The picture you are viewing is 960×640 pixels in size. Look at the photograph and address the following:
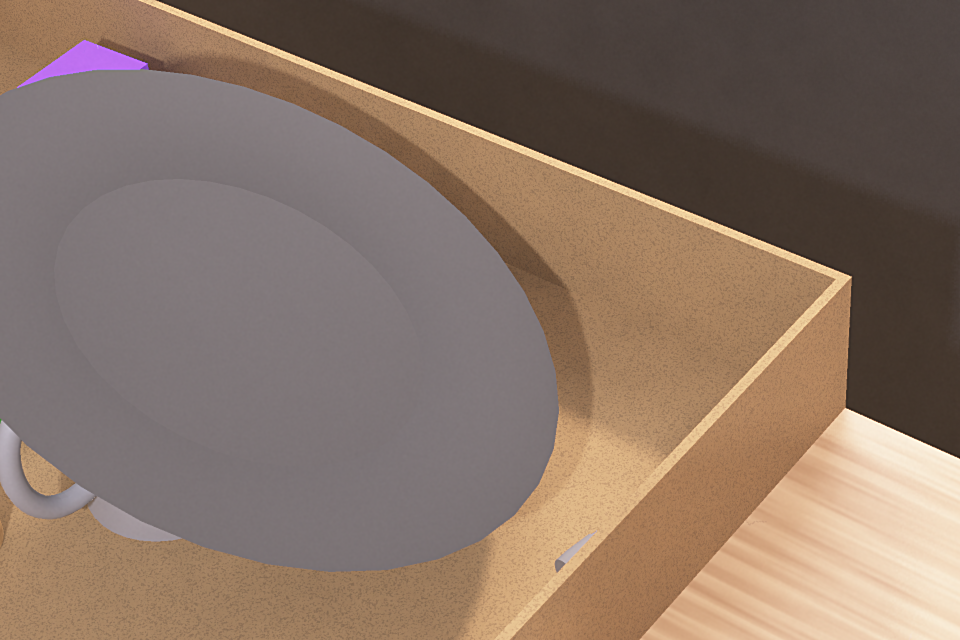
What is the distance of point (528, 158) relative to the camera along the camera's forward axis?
912 millimetres

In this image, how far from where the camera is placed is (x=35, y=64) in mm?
1135

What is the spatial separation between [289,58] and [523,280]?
16.1cm

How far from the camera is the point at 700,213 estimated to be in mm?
1372

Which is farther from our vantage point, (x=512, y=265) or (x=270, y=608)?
(x=512, y=265)

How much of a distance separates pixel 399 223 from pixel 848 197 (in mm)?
481

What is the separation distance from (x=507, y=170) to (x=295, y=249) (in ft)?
0.43

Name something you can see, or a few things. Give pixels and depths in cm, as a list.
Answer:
- plate [259, 326]: 79.9 cm

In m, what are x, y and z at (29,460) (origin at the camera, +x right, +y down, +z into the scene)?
(-0.200, 0.062, 0.894)

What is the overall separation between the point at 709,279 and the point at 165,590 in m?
0.27

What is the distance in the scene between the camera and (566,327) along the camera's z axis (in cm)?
93.0

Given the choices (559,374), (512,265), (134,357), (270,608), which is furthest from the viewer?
(512,265)

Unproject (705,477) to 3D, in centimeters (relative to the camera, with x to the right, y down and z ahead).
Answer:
(8.8, 6.1, 78.6)

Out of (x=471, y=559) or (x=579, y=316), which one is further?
(x=579, y=316)

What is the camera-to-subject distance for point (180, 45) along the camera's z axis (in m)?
1.04

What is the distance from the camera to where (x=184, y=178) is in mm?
843

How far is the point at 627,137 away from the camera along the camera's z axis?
1375 millimetres

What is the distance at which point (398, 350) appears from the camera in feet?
2.71
